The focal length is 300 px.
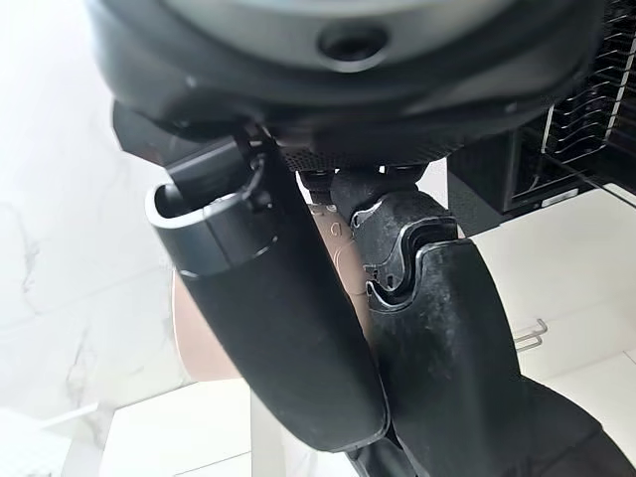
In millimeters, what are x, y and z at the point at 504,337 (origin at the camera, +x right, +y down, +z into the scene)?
(54, 25, 87)

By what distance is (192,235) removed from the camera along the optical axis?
5.9 cm

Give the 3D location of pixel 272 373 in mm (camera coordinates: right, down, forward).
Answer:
(-11, 31, 75)

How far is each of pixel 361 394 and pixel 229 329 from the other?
4.1cm

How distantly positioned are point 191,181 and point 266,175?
0.59 inches

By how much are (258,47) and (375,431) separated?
9.7cm

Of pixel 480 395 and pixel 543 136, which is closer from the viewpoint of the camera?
pixel 480 395

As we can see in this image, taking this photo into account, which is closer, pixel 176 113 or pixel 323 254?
pixel 176 113

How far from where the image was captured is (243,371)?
0.247 ft

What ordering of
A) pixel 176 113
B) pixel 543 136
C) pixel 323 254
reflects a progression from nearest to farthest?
1. pixel 176 113
2. pixel 323 254
3. pixel 543 136

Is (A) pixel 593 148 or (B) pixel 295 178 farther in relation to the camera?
(A) pixel 593 148

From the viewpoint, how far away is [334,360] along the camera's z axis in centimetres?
7.7

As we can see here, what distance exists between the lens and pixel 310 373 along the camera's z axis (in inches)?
3.00

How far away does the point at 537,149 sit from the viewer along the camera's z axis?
439 millimetres

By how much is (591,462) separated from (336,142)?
0.128 metres

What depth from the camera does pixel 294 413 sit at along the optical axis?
8.2 centimetres

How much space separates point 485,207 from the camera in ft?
1.562

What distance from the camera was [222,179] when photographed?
6.0 centimetres

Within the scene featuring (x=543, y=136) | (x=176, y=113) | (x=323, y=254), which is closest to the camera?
(x=176, y=113)

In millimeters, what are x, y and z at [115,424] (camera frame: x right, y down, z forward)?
(-684, 596, 1019)

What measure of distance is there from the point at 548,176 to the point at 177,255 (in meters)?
0.569

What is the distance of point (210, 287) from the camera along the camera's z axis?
6.4cm
